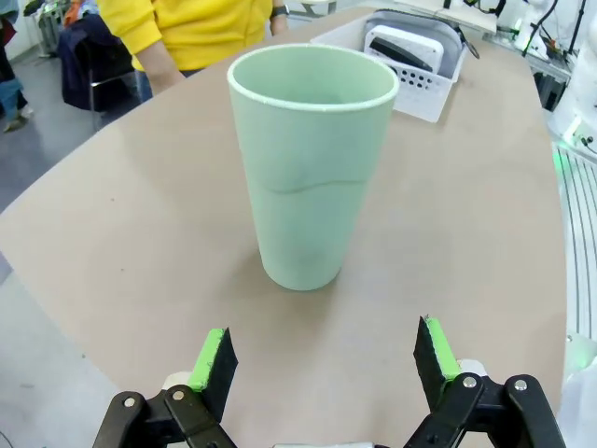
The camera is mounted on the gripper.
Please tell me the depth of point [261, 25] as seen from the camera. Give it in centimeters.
approx. 70.8 centimeters
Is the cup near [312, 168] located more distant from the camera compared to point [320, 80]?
no
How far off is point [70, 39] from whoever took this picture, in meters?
approx. 1.452 meters
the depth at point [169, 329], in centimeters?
approx. 23.2 centimeters
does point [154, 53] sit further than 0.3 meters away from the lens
yes
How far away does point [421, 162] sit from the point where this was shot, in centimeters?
approx. 37.2 centimeters
